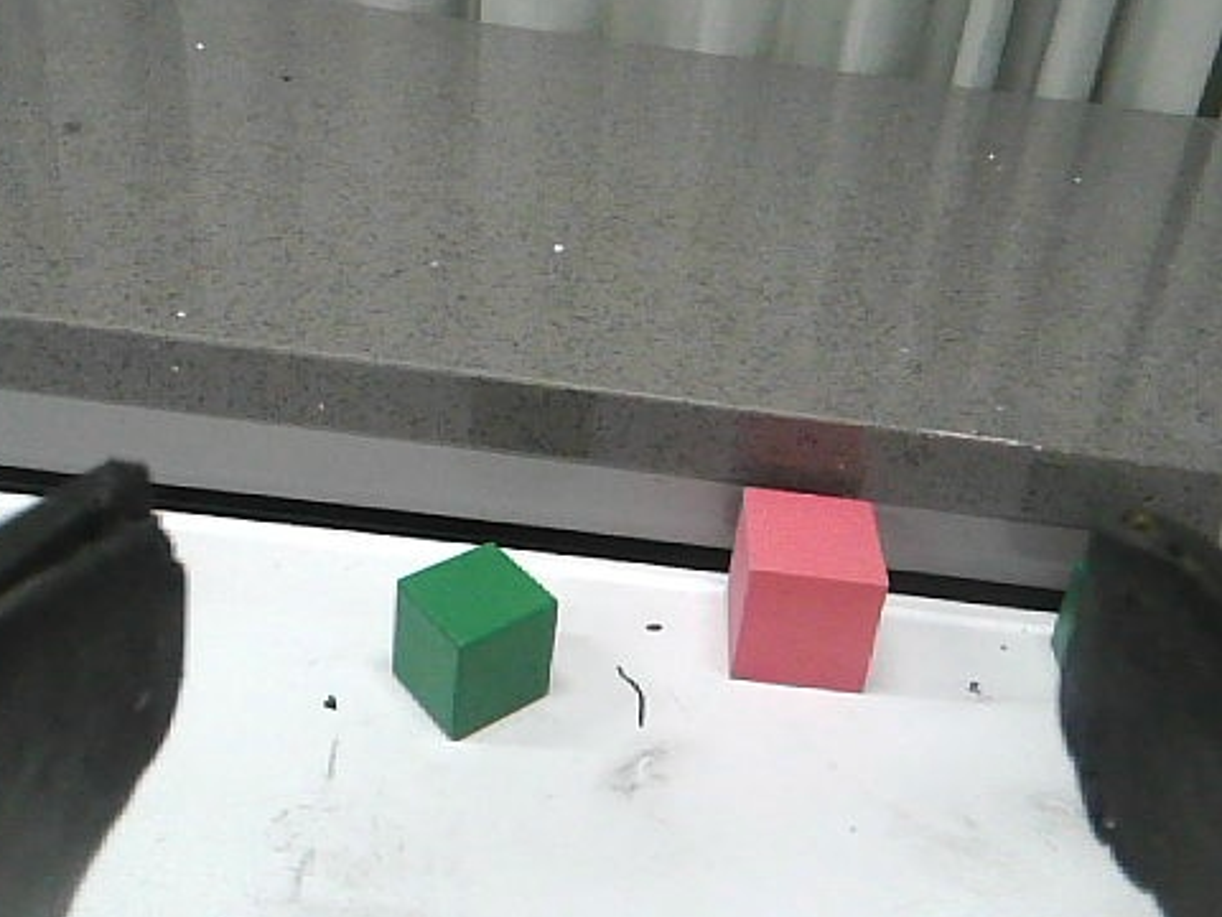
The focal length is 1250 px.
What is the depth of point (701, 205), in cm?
79.3
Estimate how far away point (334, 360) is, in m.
0.57
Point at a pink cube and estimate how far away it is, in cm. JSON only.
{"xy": [810, 569], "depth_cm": 52.6}
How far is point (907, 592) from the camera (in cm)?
62.1
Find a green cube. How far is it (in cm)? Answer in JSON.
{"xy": [477, 620], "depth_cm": 49.0}
